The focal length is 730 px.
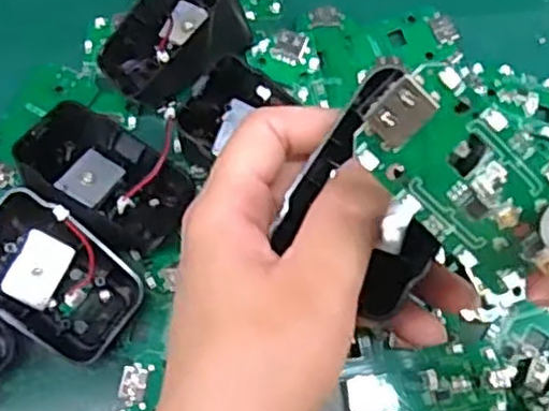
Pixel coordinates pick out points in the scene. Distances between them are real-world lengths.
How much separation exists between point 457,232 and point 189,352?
0.077 m

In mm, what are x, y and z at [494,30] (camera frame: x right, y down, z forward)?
(107, -85, 357)

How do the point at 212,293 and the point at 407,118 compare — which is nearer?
the point at 407,118

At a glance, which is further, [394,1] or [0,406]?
[394,1]

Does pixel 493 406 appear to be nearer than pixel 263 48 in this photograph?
Yes

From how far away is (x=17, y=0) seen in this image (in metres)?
0.354

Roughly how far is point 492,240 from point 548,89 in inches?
7.71

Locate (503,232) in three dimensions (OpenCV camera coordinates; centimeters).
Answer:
(5.5, 0.6, 17.8)

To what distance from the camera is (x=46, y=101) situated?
0.337 m

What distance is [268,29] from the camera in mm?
352

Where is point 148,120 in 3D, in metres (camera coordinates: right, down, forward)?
(-0.059, -0.040, 0.339)

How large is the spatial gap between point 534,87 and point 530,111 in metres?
0.014

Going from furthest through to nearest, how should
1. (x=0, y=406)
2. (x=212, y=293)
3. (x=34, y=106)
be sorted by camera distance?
(x=34, y=106) > (x=0, y=406) > (x=212, y=293)

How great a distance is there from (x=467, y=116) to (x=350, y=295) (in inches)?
2.30

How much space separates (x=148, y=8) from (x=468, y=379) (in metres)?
0.214

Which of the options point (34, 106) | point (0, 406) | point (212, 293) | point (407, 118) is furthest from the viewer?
point (34, 106)

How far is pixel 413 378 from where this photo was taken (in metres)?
0.303

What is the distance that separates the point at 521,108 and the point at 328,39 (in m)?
0.095

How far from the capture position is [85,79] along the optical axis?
1.114 feet

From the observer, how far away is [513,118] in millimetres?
339

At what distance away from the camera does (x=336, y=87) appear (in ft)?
1.114

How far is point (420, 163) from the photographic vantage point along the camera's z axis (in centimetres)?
16.7

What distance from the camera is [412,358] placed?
12.02 inches
